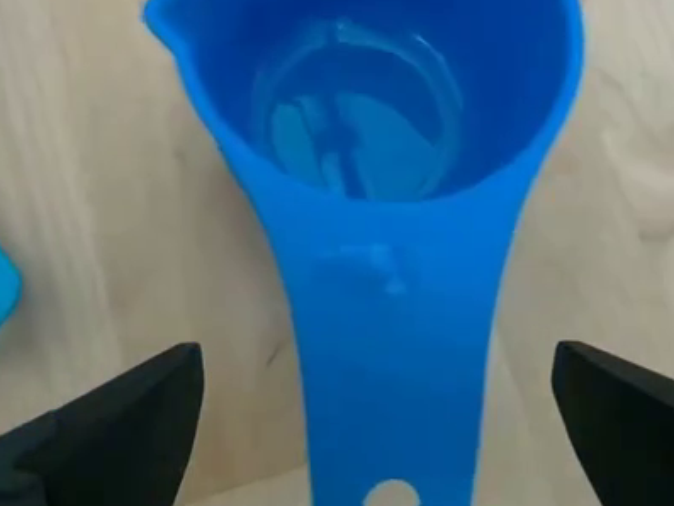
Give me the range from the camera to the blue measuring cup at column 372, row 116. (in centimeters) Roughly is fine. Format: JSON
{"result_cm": 15}
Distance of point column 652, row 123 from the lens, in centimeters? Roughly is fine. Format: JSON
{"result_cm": 16}
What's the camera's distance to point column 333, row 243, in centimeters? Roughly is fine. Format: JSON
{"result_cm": 10}
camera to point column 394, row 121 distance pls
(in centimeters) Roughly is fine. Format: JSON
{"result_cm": 15}
